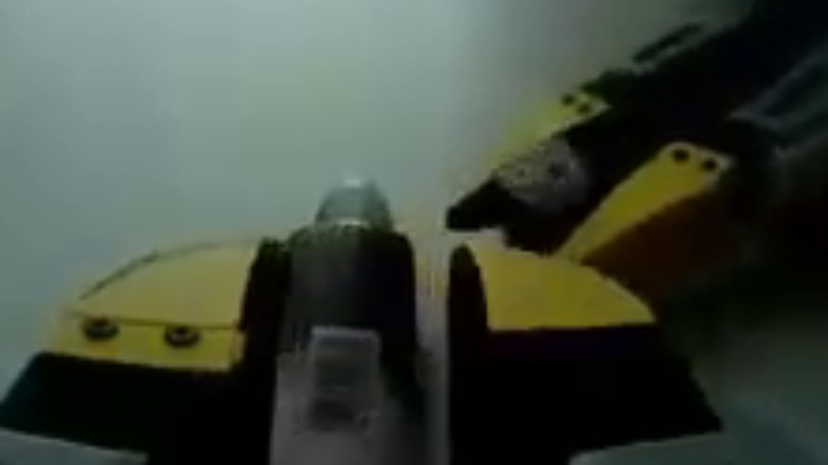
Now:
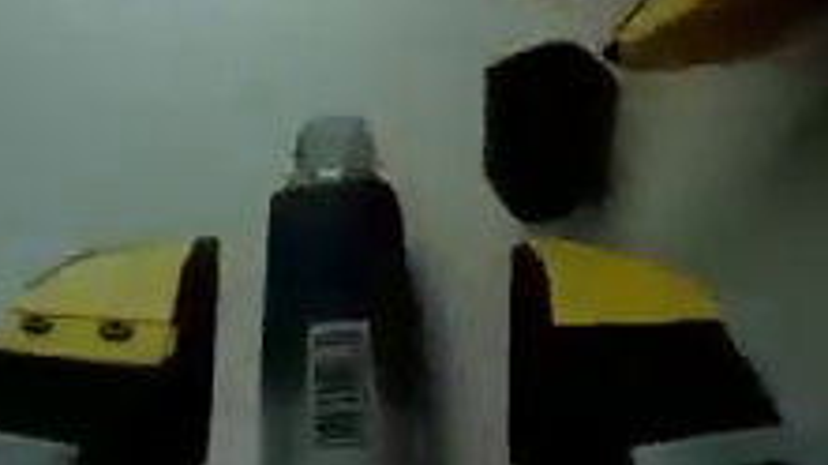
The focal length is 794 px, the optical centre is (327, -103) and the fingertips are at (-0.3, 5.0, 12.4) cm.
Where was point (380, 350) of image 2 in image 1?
[387, 364]
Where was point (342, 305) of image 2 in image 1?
[352, 321]
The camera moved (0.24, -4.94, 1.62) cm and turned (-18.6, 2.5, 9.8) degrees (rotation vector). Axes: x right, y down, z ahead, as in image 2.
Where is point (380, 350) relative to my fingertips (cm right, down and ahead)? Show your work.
In image 1: (387, 364)
Lens distortion: noticeable, but triangulation still works here
Without the rotation = (387, 364) rotated by (18.6, -2.5, -9.8) degrees = (396, 52)
Disparity in y = 52 - 350 = -298 px
Pixels from centre = 52 - (-103) = 155 px
Depth = (focal length * move down - pixels from centre * move ahead) / disparity = (794 * (-4.94) - 155 * 1.62) / (-298) = (-3922.36 - 251.1) / (-298) = -4173.46 / (-298) = 14.0 cm
Right of the camera: about 1.1 cm
Down from the camera: about 9.1 cm
From the fingertips = (right, down, depth) - fingertips = (1.1, 9.1, 14.0) - (-0.3, 5.0, 12.4) = (1.4, 4.1, 1.6) cm
Between the fingers? no
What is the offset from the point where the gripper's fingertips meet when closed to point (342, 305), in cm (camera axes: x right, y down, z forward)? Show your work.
In image 1: (352, 321)
Lens distortion: noticeable, but triangulation still works here
Without the rotation = (352, 321) rotated by (18.6, -2.5, -9.8) degrees = (360, 24)
Disparity in y = 24 - 305 = -281 px
Pixels from centre = 24 - (-103) = 127 px
Depth = (focal length * move down - pixels from centre * move ahead) / disparity = (794 * (-4.94) - 127 * 1.62) / (-281) = (-3922.36 - 205.74) / (-281) = -4128.1 / (-281) = 14.7 cm
Right of the camera: about 0.3 cm
Down from the camera: about 8.3 cm
From the fingertips = (right, down, depth) - fingertips = (0.3, 8.3, 14.7) - (-0.3, 5.0, 12.4) = (0.6, 3.3, 2.3) cm
Between the fingers? no
